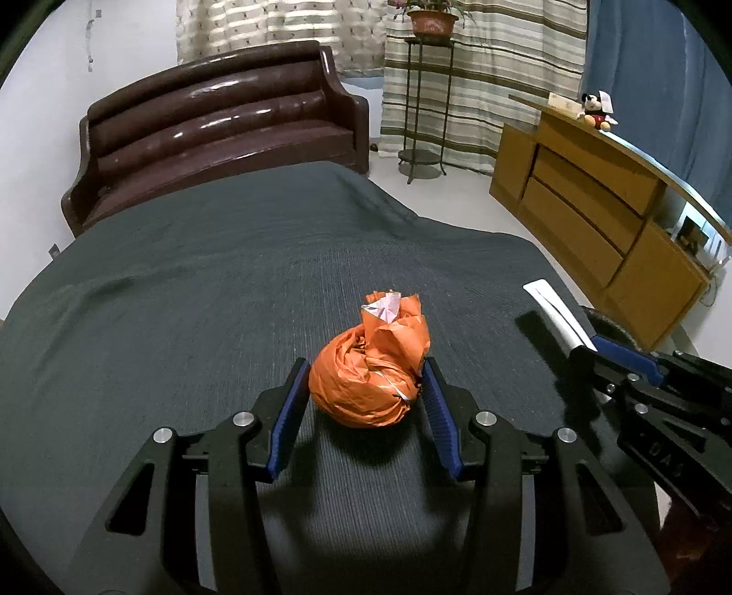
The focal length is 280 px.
Input: The crumpled orange bag located at column 371, row 375: how wide?
Output: Just about 39 mm.
Input: The crumpled orange bag located at column 371, row 375 and the whole bench located at column 221, row 126: which of them is farther from the lens?
Output: The whole bench is further.
